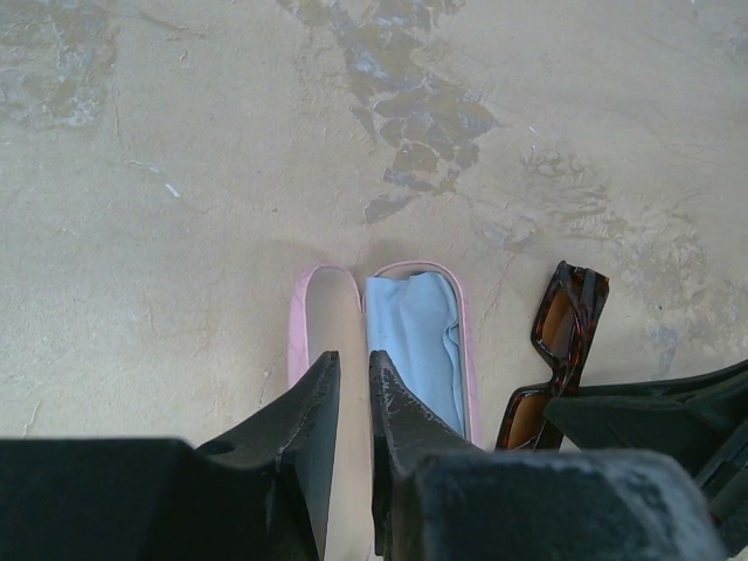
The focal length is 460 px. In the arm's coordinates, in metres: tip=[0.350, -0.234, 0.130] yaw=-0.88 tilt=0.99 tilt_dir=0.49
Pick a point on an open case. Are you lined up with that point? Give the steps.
Open case: pixel (327, 321)
Where the gripper would land if it went straight down: (302, 352)
Offset right in the image ≈ 0.014 m
Offset up in the image ≈ 0.017 m
Image right, in the arm's axes = (cos(yaw), sin(yaw)) = (cos(-0.88), sin(-0.88)) = (0.637, -0.771)
Image up, in the arm's axes = (-sin(yaw), cos(yaw)) = (0.771, 0.637)
Move = offset right · image right + offset up · image up = 0.014 · (0.637, -0.771) + 0.017 · (0.771, 0.637) = (0.022, 0.000) m
New position = tip + move = (0.350, -0.234) + (0.022, 0.000) = (0.372, -0.234) m
Length of the move = √(0.022² + 0.000²) = 0.022 m
Lined up (within 0.02 m)? 0.022 ≥ 0.02, so no
